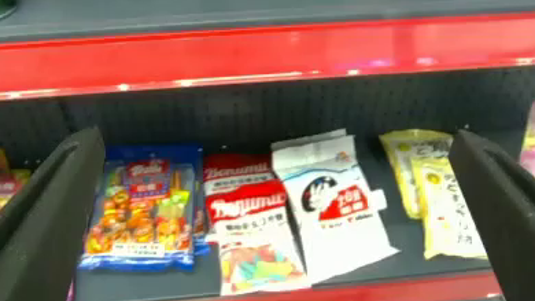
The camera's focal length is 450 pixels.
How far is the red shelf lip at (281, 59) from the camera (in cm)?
33.1
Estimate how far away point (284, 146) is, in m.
0.782
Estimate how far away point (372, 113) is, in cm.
80.5
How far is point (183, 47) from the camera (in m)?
0.331
